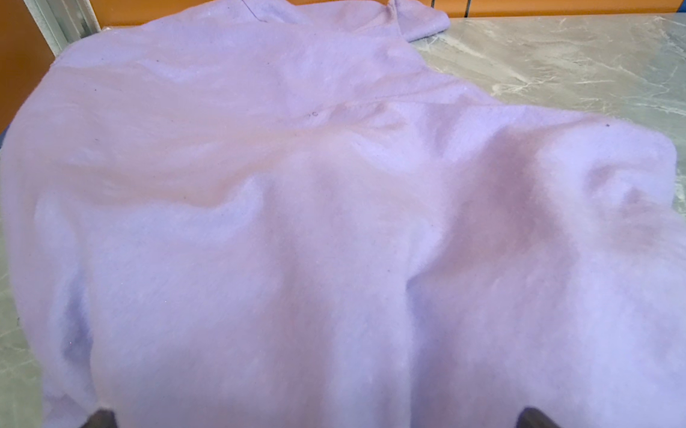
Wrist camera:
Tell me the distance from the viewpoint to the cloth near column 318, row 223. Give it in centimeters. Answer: Roughly 15.1 cm
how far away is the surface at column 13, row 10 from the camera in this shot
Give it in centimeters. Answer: Roughly 35.4 cm
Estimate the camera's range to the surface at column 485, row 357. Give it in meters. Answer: Roughly 0.123 m
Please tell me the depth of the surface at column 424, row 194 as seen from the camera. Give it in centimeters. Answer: Roughly 19.8 cm
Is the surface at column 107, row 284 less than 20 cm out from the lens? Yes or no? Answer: Yes
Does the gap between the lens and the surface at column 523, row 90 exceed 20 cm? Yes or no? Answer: Yes
